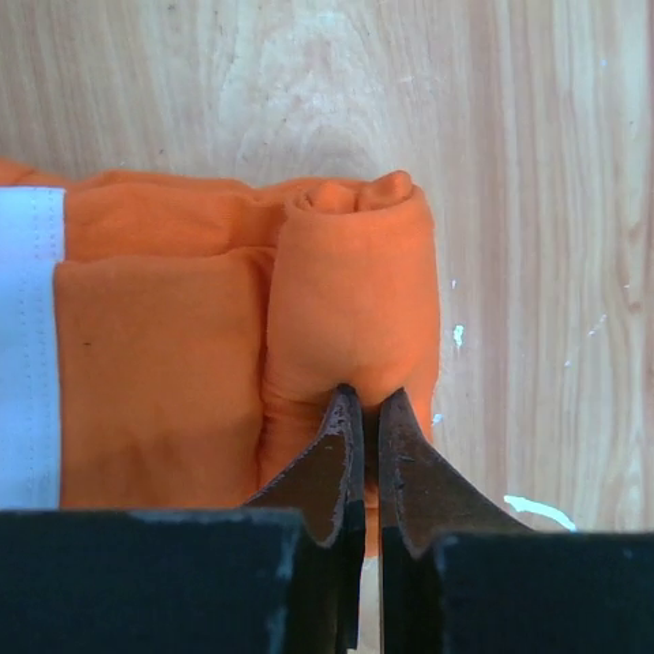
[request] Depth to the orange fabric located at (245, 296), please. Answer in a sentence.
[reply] The orange fabric lies at roughly 0.132 m from the camera.
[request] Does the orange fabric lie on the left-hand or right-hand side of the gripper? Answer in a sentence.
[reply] Compared with the jaws, the orange fabric is off to the left.
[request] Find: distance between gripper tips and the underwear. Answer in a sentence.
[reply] Right now, the underwear is 0.067 m from the gripper tips.
